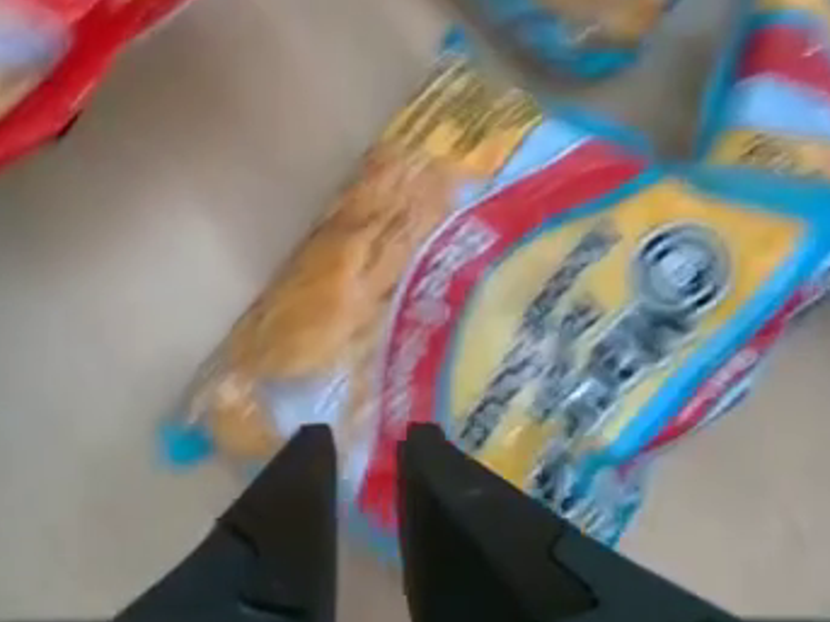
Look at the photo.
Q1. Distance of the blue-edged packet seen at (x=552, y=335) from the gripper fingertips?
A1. About 9 cm

